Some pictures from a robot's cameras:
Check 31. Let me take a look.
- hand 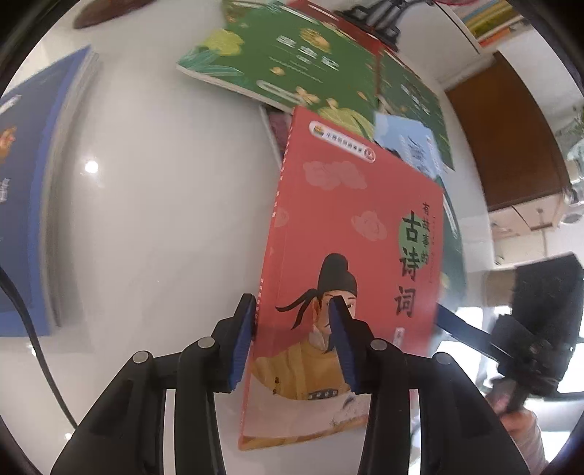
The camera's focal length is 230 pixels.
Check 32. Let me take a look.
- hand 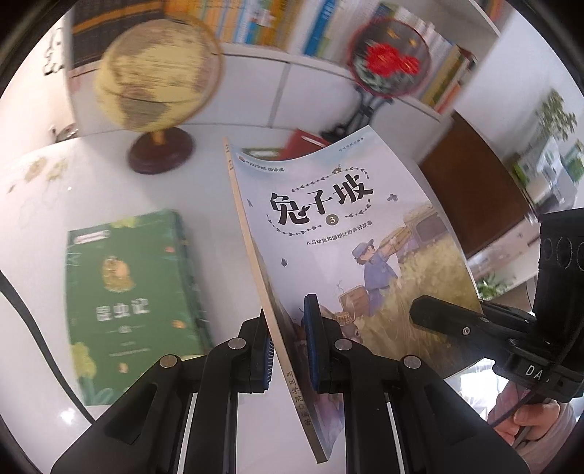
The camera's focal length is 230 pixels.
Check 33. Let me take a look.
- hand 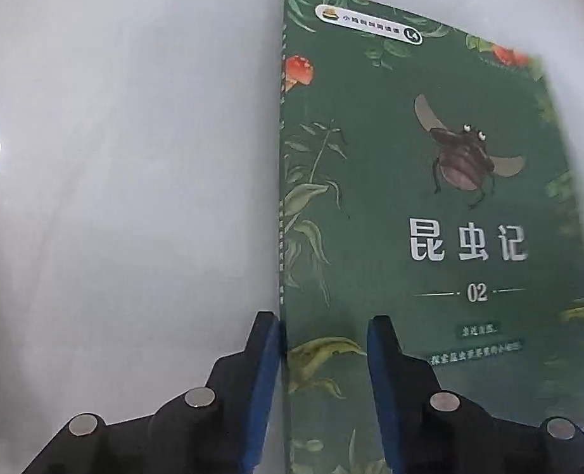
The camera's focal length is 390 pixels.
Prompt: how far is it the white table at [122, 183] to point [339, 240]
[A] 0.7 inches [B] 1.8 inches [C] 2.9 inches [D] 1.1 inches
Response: [C] 2.9 inches

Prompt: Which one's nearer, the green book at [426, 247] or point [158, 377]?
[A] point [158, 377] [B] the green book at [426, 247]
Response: [A] point [158, 377]

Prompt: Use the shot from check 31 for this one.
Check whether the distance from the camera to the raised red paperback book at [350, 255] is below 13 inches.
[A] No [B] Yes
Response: [B] Yes

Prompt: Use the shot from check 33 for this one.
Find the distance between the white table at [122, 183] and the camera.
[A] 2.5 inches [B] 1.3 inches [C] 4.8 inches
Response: [C] 4.8 inches

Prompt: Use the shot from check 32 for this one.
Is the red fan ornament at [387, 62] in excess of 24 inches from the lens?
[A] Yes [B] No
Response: [B] No

